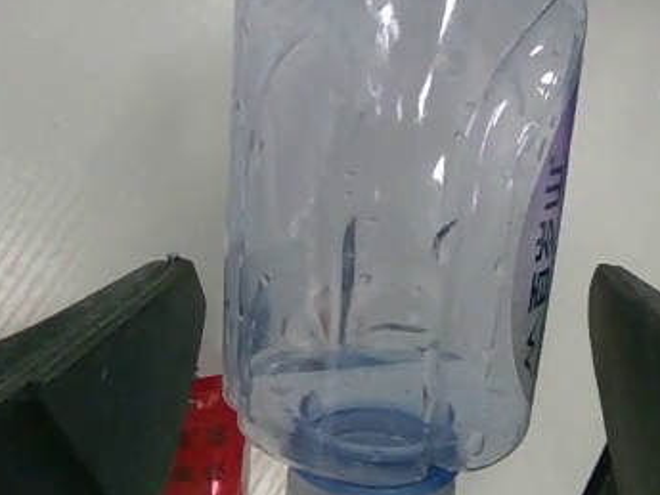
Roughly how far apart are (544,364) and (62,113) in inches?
8.54

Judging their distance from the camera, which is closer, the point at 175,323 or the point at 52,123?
the point at 175,323

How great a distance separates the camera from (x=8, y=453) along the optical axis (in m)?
0.087

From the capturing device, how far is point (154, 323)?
0.129 m

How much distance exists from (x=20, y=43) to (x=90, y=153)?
47 mm

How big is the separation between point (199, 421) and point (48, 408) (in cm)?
15.4

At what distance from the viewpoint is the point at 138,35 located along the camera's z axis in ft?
1.040

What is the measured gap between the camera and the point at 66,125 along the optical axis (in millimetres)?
307

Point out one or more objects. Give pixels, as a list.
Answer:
- bottle (408, 100)

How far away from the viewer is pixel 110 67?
0.313 m

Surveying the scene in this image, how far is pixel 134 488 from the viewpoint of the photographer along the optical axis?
124 mm

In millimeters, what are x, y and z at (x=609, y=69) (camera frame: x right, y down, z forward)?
(132, -84, 377)

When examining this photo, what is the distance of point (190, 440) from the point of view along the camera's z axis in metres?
0.243

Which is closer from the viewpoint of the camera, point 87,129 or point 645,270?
point 87,129

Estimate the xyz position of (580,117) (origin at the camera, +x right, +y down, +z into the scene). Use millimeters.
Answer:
(116, -60, 370)

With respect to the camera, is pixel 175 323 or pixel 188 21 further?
pixel 188 21

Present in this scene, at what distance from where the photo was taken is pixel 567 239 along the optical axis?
361 mm
